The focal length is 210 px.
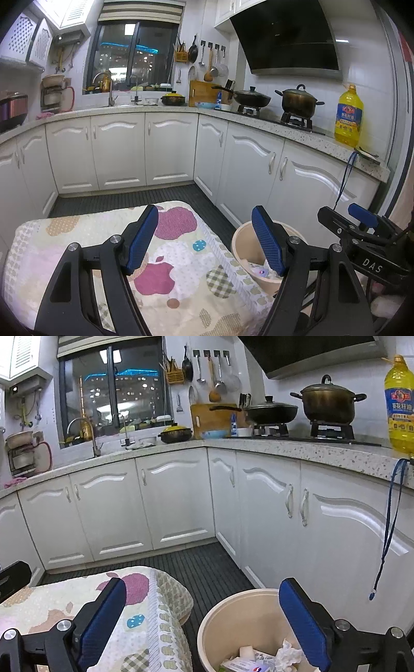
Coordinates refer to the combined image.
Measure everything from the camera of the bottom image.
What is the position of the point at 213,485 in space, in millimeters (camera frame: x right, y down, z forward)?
(44, -121, 1402)

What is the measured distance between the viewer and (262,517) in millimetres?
834

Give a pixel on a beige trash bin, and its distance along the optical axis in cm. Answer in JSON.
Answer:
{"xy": [232, 627], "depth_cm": 45.8}

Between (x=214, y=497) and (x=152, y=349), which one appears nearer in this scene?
(x=214, y=497)

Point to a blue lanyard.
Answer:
[388, 527]

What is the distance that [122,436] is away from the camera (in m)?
1.675

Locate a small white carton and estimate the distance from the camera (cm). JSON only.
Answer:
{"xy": [248, 668], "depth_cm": 36.7}

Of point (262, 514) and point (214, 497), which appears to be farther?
point (214, 497)

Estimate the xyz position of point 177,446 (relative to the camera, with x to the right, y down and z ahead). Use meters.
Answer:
(-0.186, -0.366, 1.328)

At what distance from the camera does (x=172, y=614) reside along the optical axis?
1.198 feet

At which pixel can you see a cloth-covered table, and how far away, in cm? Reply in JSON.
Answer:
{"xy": [135, 641], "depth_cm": 27.7}

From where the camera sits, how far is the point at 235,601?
449mm

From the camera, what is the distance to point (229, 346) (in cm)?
148.7

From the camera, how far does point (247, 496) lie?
0.937 meters

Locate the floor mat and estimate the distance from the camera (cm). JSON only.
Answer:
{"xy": [198, 565], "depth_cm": 134.7}

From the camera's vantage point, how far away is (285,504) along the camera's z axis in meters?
0.633

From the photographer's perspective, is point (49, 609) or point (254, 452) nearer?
point (49, 609)

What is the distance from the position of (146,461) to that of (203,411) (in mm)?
603

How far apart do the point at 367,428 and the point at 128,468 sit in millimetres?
1363

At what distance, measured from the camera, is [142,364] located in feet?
5.637

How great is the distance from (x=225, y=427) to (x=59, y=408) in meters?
1.543

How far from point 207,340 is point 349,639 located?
2.016 metres
